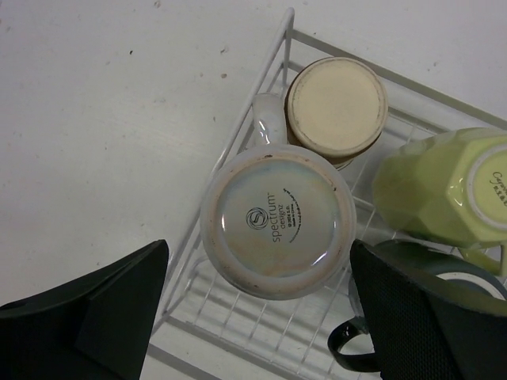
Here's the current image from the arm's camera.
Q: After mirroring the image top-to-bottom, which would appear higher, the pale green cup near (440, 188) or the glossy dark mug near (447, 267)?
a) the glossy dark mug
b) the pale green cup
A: a)
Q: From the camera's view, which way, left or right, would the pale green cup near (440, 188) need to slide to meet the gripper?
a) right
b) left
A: b)
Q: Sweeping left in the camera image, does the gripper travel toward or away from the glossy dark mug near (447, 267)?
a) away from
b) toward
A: a)
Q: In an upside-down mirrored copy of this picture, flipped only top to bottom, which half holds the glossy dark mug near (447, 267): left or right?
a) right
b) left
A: a)
